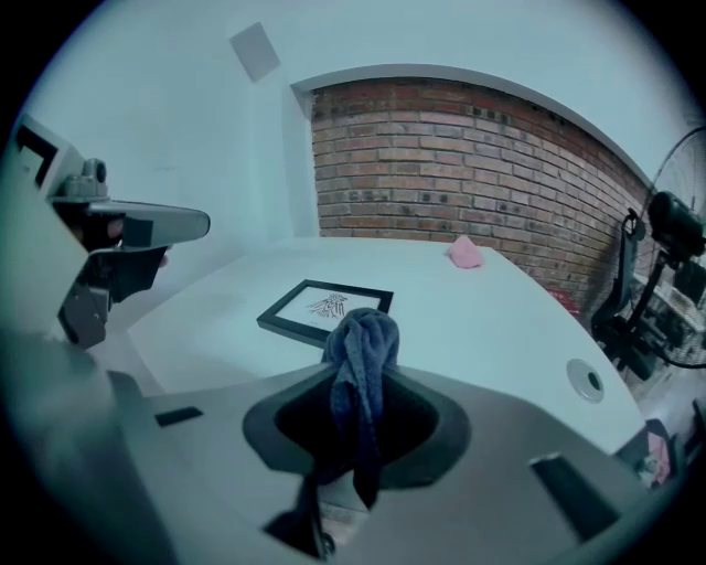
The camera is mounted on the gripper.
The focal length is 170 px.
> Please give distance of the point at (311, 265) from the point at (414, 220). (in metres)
About 0.547 m
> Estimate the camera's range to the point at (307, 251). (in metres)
About 0.468 m
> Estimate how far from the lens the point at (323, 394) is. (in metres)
About 0.080 m
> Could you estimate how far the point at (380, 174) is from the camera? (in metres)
About 0.648 m
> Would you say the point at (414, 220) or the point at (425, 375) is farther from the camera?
The point at (414, 220)
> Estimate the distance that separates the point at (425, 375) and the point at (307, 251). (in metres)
About 0.450 m
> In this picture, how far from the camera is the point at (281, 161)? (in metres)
About 0.518 m
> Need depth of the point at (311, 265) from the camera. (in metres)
About 0.370 m
